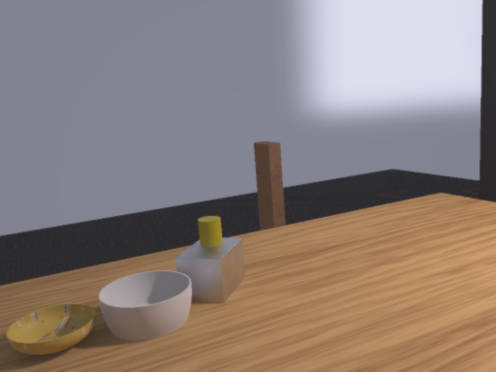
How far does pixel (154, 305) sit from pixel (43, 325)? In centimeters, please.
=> 14.1
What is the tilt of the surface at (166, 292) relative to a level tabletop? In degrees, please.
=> 76
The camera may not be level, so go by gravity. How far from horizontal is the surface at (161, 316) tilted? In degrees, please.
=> 83
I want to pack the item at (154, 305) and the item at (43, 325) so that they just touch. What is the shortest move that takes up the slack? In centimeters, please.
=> 0.6
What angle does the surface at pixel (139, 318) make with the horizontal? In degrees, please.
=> 84
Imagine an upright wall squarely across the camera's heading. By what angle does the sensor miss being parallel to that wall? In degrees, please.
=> 10
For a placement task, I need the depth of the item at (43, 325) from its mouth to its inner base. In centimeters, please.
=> 2.4
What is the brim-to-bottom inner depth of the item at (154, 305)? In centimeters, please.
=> 3.6
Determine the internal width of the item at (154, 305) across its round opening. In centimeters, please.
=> 9.8
